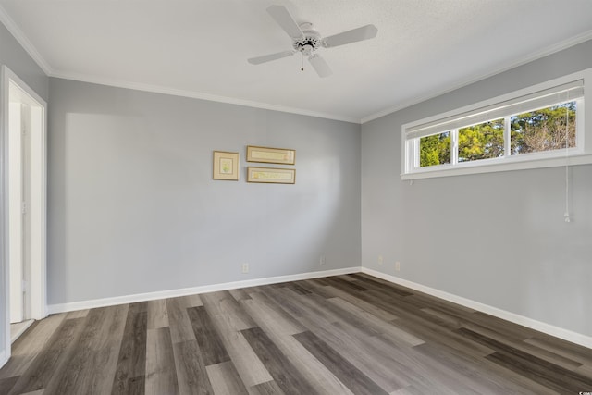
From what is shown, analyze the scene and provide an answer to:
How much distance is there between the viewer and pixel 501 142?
2971 mm

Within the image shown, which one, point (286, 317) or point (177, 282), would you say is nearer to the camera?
point (286, 317)

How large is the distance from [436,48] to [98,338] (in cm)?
396

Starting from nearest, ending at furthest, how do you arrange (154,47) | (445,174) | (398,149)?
(154,47) → (445,174) → (398,149)

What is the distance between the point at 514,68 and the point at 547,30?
55 cm

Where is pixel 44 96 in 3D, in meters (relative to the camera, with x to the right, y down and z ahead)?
(-2.61, -1.05, 2.87)

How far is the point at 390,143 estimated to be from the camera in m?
4.18

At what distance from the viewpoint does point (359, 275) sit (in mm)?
4516

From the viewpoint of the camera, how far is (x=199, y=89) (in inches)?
137

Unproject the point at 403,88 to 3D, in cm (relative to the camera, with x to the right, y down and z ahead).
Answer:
(133, -135, 341)

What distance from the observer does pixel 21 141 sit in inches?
107

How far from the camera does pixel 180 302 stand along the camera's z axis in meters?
3.28

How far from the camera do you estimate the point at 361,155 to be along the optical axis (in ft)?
15.7

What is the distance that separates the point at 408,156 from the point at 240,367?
332 cm

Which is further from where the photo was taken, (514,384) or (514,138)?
(514,138)

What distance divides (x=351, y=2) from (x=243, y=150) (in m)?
2.35

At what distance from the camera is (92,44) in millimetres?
2480

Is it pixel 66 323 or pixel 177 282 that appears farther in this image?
pixel 177 282

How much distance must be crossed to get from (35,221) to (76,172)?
24.4 inches

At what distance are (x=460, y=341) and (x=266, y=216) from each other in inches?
104

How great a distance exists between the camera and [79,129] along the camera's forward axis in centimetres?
307

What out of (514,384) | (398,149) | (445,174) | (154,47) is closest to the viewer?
(514,384)

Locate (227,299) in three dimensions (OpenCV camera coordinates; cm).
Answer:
(-84, 124, 338)
